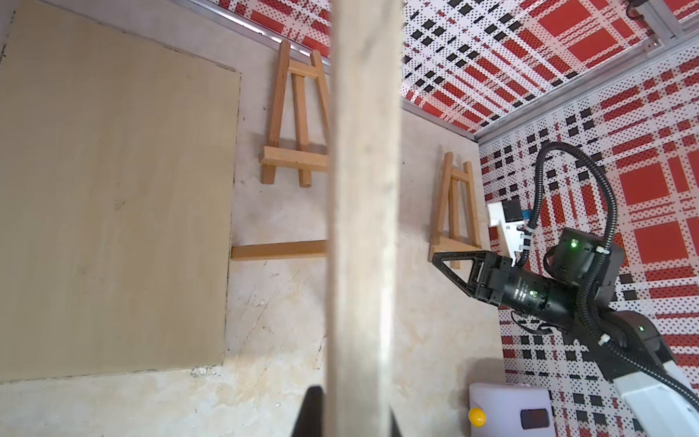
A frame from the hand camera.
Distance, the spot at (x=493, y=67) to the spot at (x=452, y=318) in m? Roughly 0.552 meters.
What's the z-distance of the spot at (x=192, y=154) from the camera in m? Roughly 0.525 meters.
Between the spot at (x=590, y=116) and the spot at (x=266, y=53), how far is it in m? Roughly 0.749 meters.
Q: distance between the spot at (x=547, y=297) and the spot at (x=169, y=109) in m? Roughly 0.599 meters.
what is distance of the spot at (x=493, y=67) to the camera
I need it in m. Roughly 0.821 meters.
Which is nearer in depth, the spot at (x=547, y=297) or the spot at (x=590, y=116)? The spot at (x=547, y=297).
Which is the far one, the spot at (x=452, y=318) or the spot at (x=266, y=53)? The spot at (x=452, y=318).
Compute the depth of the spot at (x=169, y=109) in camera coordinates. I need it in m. Roughly 0.523 meters.
